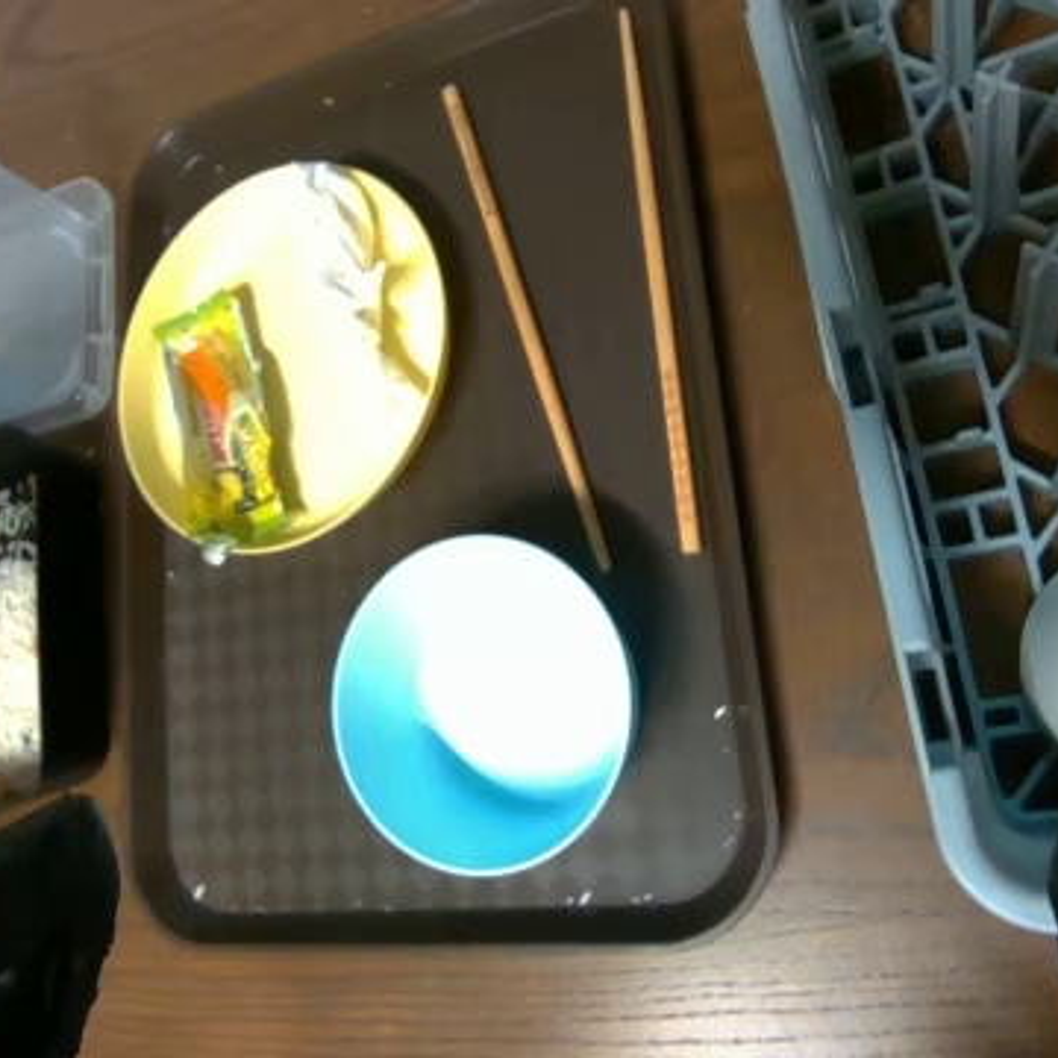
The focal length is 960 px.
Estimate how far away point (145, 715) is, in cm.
45.4
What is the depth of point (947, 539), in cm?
32.0
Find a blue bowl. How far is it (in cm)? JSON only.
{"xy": [486, 671], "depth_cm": 38.2}
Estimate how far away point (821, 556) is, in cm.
34.5
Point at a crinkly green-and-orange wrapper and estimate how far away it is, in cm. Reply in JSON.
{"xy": [236, 504], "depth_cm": 43.3}
